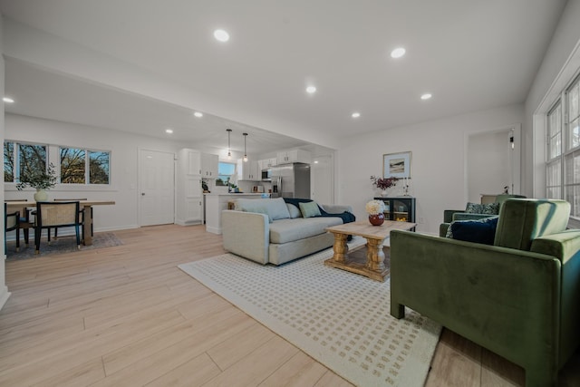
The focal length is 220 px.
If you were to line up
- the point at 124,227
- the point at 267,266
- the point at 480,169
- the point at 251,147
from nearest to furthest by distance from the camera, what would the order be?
1. the point at 267,266
2. the point at 480,169
3. the point at 124,227
4. the point at 251,147

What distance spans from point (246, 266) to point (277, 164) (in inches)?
182

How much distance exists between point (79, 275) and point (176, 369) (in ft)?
7.00

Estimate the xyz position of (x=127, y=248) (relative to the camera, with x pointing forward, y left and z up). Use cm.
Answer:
(357, 264, -90)

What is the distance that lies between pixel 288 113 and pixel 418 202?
11.2 feet

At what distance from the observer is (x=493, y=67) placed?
267 cm

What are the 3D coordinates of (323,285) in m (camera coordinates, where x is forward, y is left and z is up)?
(2.14, -0.33, -0.90)

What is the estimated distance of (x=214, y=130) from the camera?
17.1 feet

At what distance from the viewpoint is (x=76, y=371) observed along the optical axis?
1.16 m

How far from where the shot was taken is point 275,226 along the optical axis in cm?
292

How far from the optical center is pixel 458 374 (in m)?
1.12

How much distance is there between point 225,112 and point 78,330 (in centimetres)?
309

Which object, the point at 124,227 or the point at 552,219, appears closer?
the point at 552,219

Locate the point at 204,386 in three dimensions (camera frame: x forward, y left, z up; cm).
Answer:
(105, 41, -92)

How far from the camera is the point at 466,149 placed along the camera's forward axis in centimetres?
424

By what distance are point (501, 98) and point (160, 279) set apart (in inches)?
217

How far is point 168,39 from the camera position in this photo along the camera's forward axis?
7.16 feet

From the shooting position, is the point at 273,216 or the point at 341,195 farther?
the point at 341,195

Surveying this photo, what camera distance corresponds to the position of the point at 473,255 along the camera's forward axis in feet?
3.87

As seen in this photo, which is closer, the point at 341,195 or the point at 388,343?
the point at 388,343

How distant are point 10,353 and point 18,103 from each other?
4.54 m

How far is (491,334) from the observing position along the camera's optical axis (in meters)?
1.12

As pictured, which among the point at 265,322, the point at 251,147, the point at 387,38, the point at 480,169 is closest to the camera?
the point at 265,322
